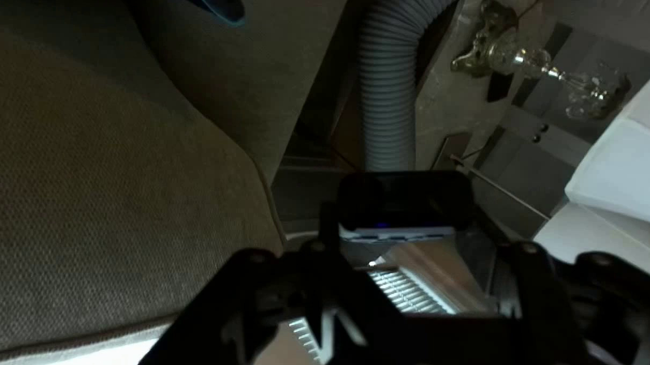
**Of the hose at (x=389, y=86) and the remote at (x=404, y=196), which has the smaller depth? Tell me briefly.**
The remote.

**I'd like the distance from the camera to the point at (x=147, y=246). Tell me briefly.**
13.0 inches or so.

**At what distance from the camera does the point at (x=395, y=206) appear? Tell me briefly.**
Maybe 5.7 inches.

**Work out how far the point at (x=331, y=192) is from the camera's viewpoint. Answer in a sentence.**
It's roughly 58.5 inches from the lens.

